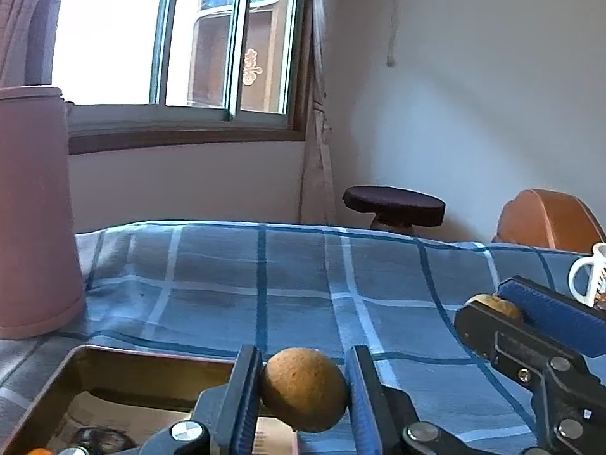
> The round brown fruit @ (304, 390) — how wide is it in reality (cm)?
Approx. 2.6 cm
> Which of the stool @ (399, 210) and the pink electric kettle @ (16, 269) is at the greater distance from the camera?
The stool
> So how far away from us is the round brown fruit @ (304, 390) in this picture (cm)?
Approx. 10.0 cm
